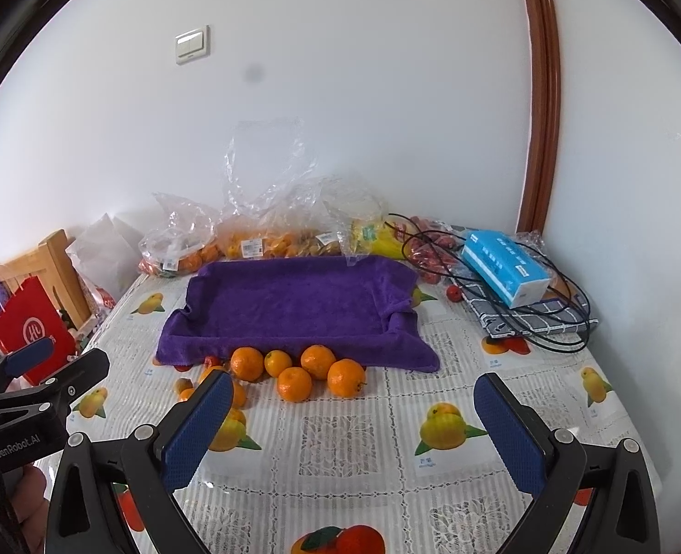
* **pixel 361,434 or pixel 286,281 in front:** Pixel 361,434
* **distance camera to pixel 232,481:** 21 centimeters
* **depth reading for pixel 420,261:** 50 centimeters
